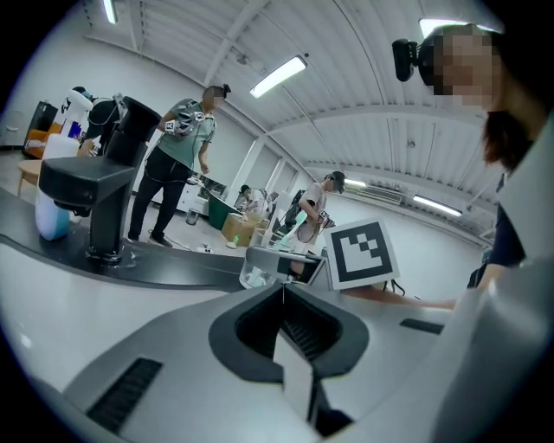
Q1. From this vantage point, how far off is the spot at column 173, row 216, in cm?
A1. 209.9cm

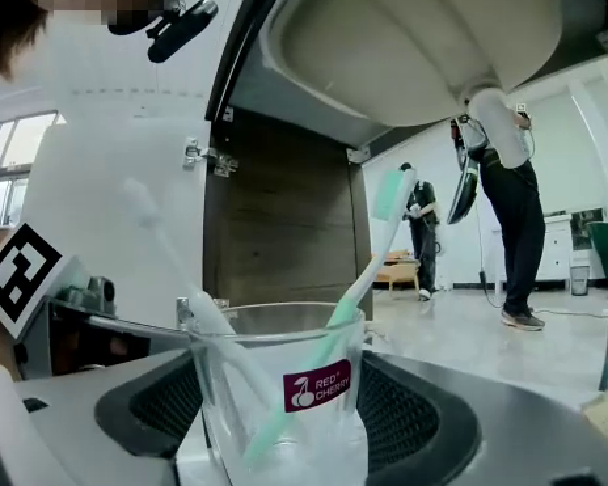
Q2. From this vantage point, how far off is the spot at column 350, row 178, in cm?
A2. 56.7cm

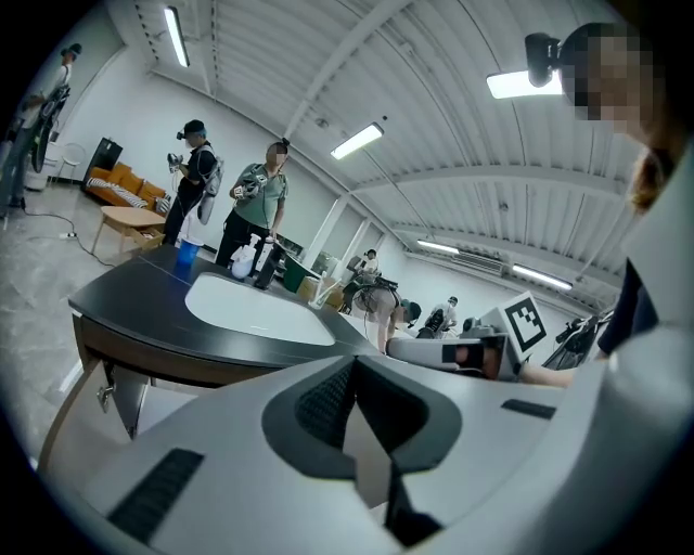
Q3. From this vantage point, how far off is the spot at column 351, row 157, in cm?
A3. 276.1cm

